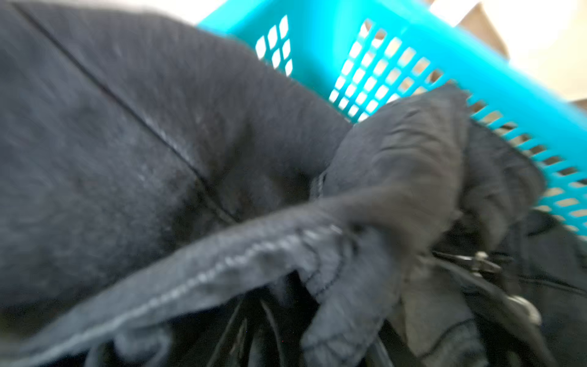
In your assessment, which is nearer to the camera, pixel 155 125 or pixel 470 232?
pixel 155 125

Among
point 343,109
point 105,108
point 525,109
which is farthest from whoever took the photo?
point 343,109

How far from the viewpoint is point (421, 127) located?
0.08m

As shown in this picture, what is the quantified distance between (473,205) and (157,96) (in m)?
0.16

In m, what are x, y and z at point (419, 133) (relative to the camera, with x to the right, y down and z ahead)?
(0.047, -0.017, 0.080)

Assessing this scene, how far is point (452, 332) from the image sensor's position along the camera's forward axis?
122mm

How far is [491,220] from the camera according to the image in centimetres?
11.6

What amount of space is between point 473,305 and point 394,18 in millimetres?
174

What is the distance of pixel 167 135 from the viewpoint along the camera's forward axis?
0.183ft

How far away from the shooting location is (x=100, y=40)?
0.176ft

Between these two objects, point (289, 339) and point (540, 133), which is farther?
point (540, 133)

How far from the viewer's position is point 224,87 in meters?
0.07

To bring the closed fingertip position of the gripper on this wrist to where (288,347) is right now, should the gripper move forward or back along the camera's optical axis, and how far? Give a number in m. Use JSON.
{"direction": "back", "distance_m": 0.035}

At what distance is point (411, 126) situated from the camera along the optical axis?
0.271 ft

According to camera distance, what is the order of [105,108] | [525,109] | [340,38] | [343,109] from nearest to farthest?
[105,108]
[525,109]
[340,38]
[343,109]

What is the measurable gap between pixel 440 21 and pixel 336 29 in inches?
2.54

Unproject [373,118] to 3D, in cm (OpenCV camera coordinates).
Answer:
(3.4, -2.6, 9.4)

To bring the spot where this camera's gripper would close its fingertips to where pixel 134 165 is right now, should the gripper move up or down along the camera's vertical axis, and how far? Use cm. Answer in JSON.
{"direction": "up", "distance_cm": 5.4}

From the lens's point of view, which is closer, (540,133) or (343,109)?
(540,133)

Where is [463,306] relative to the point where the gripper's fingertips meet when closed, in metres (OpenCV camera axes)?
(0.102, 0.023, 0.031)

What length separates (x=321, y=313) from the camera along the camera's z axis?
0.204ft

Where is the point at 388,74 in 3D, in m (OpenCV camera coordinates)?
(0.066, -0.071, 0.151)

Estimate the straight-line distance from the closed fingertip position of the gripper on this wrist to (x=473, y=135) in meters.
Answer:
0.13

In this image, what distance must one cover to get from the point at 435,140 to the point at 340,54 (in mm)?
116

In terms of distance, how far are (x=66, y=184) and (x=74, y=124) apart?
0.045ft

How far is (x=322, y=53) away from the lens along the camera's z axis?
169mm
